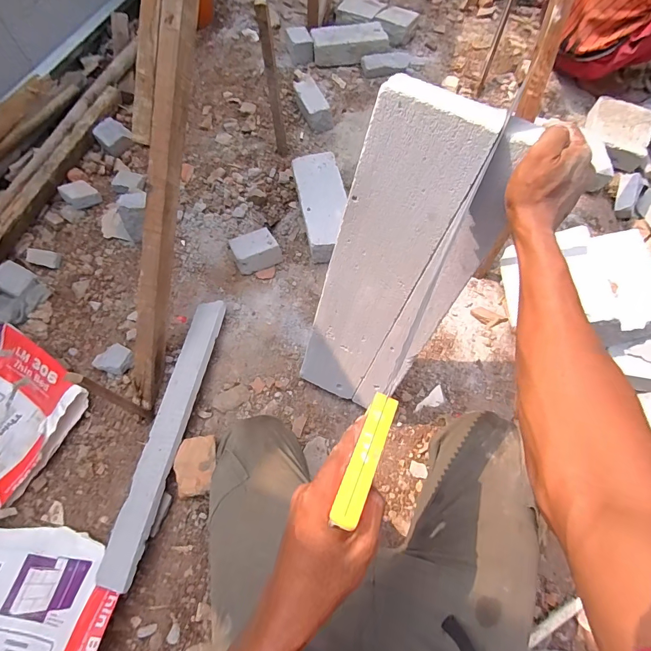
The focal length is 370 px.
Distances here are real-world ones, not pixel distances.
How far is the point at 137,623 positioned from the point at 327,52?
1.697 meters

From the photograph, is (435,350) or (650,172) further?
(650,172)

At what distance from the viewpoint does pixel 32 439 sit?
79.2 cm

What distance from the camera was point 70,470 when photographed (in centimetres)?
79.8

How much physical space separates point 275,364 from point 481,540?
1.832 feet

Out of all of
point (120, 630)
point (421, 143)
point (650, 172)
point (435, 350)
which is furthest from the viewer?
point (650, 172)

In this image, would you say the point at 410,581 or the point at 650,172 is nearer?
the point at 410,581

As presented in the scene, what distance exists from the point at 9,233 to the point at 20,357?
355 millimetres

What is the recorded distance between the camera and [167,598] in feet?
2.277

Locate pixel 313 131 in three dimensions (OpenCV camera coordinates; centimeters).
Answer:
(-4.0, -64.4, 124.5)

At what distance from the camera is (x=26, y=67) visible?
4.082 feet

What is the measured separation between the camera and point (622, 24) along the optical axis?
1.177m

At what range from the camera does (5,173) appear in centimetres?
108.2

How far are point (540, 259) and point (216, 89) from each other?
137.4cm

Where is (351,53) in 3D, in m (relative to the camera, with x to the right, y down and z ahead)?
(0.094, -0.980, 1.350)

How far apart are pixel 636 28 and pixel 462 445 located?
1.484 m

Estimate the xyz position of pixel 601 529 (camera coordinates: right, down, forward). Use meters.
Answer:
(0.169, 0.125, 0.230)

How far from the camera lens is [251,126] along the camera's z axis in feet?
4.068

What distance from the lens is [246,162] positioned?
3.851 ft

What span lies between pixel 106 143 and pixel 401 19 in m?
1.129

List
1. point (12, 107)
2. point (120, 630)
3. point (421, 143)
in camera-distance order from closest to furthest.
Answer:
point (421, 143)
point (120, 630)
point (12, 107)

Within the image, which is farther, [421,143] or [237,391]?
[237,391]

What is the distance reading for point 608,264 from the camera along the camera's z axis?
0.857 m
